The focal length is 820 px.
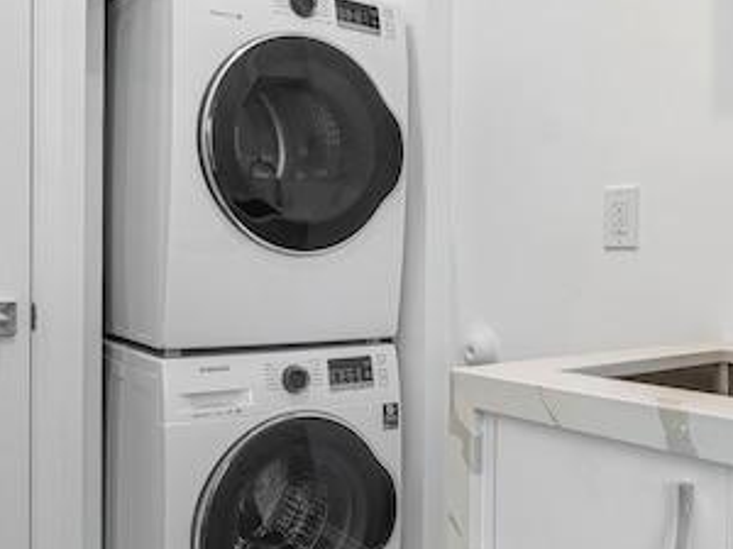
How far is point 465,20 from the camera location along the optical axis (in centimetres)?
221

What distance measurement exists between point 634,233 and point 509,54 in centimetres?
60

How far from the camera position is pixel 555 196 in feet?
6.39

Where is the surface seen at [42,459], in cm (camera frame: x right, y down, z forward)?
(-69, 40, 178)

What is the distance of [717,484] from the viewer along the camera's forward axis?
862mm

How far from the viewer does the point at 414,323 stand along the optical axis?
7.28 ft

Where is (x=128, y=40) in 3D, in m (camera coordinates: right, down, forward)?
(-0.59, -0.58, 2.04)

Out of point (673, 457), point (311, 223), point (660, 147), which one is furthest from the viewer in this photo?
point (311, 223)

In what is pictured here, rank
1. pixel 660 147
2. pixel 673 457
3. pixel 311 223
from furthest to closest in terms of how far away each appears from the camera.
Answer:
pixel 311 223 > pixel 660 147 > pixel 673 457

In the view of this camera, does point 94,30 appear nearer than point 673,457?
No

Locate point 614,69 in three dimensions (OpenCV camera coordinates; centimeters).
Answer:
(55, -46, 180)

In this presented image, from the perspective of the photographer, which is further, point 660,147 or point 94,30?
point 94,30

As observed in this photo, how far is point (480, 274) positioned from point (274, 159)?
62cm

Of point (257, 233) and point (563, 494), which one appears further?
point (257, 233)

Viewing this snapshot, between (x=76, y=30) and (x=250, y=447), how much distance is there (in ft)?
3.31

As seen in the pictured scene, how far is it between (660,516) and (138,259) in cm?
140

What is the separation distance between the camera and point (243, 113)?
1.92m

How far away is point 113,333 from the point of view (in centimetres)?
212

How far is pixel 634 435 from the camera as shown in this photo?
0.92 m

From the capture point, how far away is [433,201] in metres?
2.22

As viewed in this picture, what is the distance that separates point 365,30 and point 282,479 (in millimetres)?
1151

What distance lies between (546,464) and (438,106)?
1.39 metres

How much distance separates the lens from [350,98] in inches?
81.3
